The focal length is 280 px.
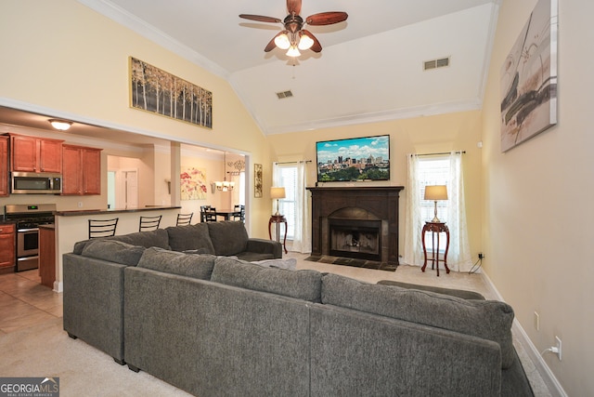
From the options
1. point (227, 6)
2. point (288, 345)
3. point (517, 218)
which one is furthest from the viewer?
point (227, 6)

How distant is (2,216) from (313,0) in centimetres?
645

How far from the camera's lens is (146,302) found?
1.97m

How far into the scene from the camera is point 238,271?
175 centimetres

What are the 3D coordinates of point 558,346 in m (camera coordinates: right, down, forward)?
(1.70, 0.96, 1.81)

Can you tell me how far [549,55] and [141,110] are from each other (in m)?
4.57

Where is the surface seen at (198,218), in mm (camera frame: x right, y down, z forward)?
(-3388, 700, 9547)

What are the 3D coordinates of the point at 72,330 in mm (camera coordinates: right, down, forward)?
(-2026, 1191, 2518)

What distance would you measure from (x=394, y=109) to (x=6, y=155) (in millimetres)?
7257

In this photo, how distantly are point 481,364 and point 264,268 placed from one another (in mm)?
1148

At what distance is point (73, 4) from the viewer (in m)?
3.25

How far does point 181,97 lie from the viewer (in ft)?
15.4

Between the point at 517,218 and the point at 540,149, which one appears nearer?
the point at 540,149

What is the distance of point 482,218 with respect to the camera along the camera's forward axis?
4.78m

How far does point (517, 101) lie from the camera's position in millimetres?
2578

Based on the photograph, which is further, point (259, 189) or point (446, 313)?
point (259, 189)

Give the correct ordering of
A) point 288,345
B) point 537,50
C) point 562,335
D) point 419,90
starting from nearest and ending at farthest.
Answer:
point 288,345 < point 562,335 < point 537,50 < point 419,90

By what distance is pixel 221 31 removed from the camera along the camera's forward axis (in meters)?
4.18

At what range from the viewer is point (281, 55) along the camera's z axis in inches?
193

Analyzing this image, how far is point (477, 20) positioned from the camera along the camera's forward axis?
12.4ft

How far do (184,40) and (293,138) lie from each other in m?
2.98

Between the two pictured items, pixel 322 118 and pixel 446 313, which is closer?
pixel 446 313

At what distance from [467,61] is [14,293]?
735 centimetres
